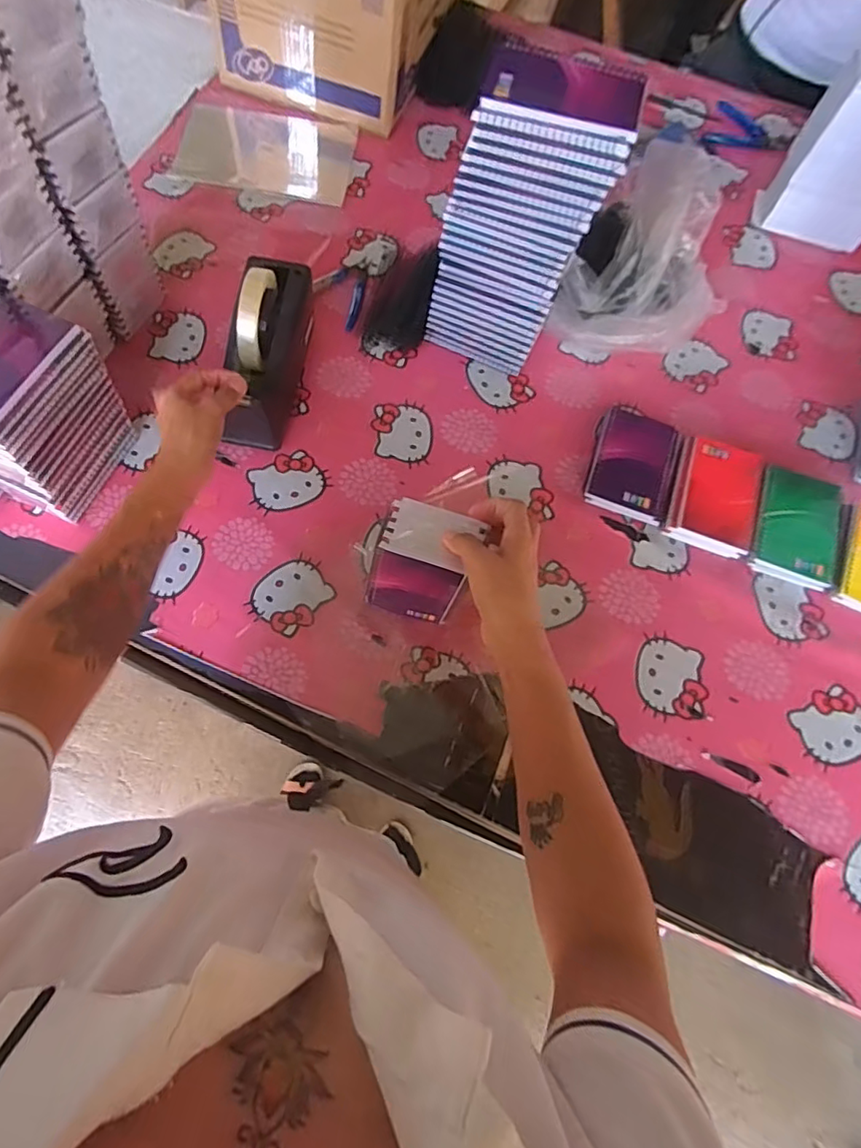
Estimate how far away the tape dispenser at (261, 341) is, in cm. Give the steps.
Edge pixels: (281, 261), (250, 447)
True size ≈ 21.5 cm
Size in pixels = sqrt((281 - 250)^2 + (447 - 261)^2) = 189 px
Focal length ≈ 570 px
Distance from the camera = focal length * true size / size in pixels = 570 * 21.5 / 189 = 64.8 cm
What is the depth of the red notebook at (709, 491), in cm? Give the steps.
Edge pixels: (730, 445), (705, 550)
True size ≈ 12.6 cm
Size in pixels = sqrt((730 - 705)^2 + (550 - 445)^2) = 108 px
Distance from the camera = focal length * true size / size in pixels = 570 * 12.6 / 108 = 66.5 cm
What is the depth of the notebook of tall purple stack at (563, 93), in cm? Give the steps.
Edge pixels: (487, 68), (642, 106)
True size ≈ 13.2 cm
Size in pixels = sqrt((642 - 487)^2 + (106 - 68)^2) = 160 px
Distance from the camera = focal length * true size / size in pixels = 570 * 13.2 / 160 = 47.0 cm
